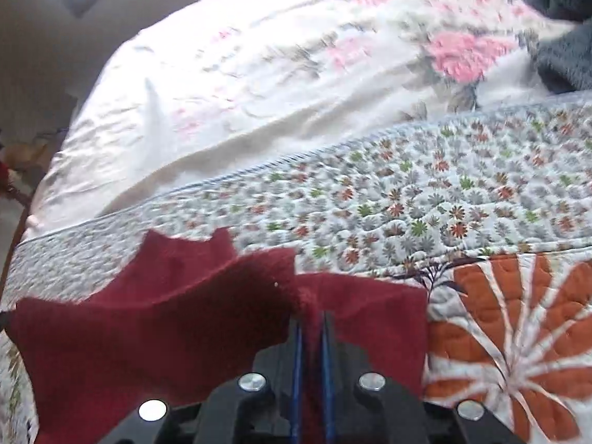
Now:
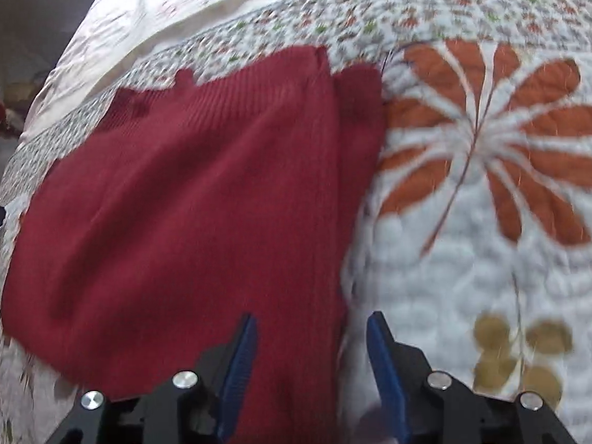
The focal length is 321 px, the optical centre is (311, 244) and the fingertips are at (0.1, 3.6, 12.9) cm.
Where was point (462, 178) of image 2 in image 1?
[495, 408]
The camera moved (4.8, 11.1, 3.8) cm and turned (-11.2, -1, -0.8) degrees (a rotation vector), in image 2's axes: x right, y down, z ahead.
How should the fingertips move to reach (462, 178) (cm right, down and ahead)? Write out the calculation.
Match in image 1: (495, 408)
Lens distortion: too large to triangulate
Depth ≈ 14.8 cm
Right of the camera ≈ 7.7 cm
Down from the camera ≈ -3.4 cm
From the fingertips = (right, down, depth) − fingertips = (7.7, -3.4, 14.8) − (0.1, 3.6, 12.9) = (7.6, -7.0, 1.9) cm
Would the fingertips close on that exact spot? no
